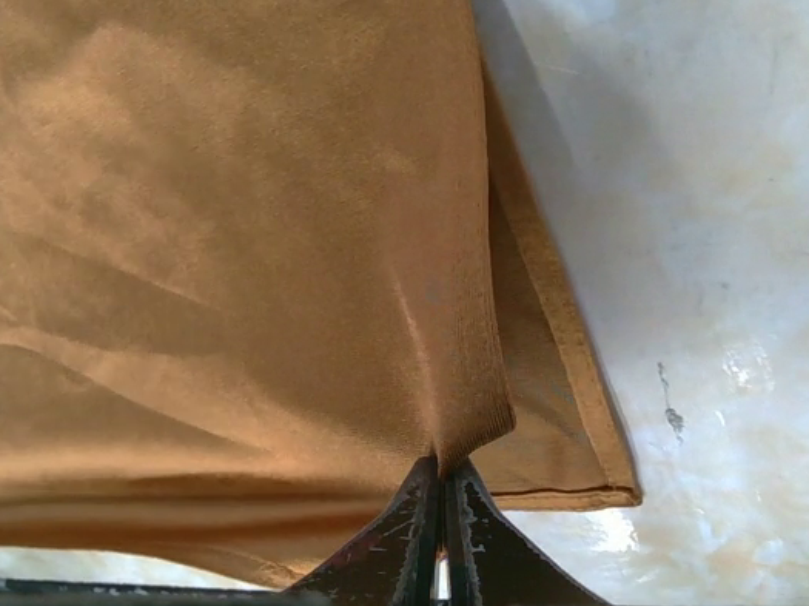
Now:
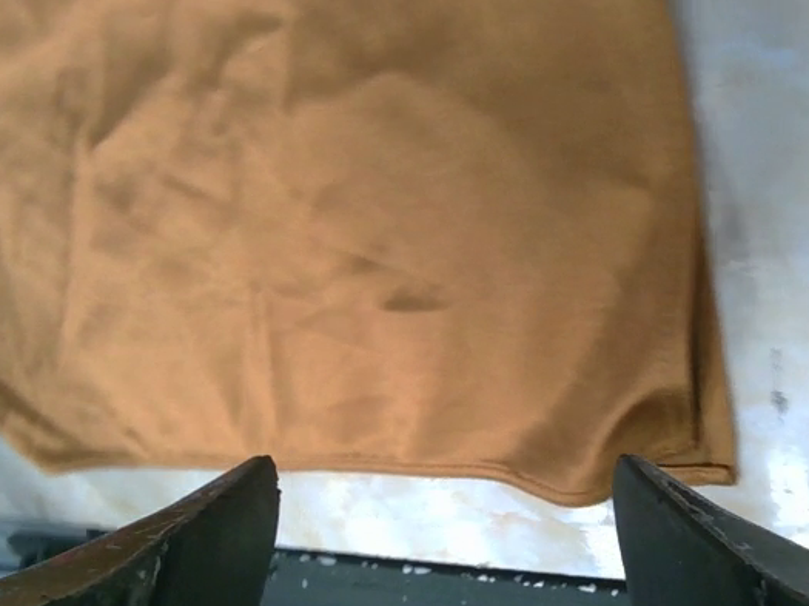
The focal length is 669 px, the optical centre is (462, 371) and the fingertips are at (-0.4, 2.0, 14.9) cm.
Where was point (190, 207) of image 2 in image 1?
out of view
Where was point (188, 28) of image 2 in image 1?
out of view
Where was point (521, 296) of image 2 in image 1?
[318, 312]
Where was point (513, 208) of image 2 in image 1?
[302, 194]
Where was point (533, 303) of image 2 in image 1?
[330, 318]
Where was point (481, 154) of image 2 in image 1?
[249, 123]
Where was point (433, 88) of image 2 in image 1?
[167, 37]
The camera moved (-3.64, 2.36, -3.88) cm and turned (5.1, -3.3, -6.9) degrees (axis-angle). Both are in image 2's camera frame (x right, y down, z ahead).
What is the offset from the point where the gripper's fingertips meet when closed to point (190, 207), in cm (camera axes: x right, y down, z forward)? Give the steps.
Same point in image 1: out of view, so can't triangulate
Estimated depth: about 26.4 cm
Right of the camera = (x - centre x) * depth / focal length = (190 - 462) * 26.4 / 669 = -10.7 cm
Down from the camera = (y - centre y) * depth / focal length = (207 - 371) * 26.4 / 669 = -6.5 cm
Offset = (right, down, depth) - fingertips = (-10.7, -6.5, 26.4) - (-0.4, 2.0, 14.9) = (-10.3, -8.5, 11.5) cm
Between the fingers? no
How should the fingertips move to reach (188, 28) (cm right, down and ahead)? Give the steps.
Same point in image 1: out of view, so can't triangulate
Estimated depth: about 21.7 cm
Right of the camera: about -9.0 cm
Down from the camera: about -11.3 cm
Offset = (right, down, depth) - fingertips = (-9.0, -11.3, 21.7) - (-0.4, 2.0, 14.9) = (-8.6, -13.3, 6.8) cm
Between the fingers? no
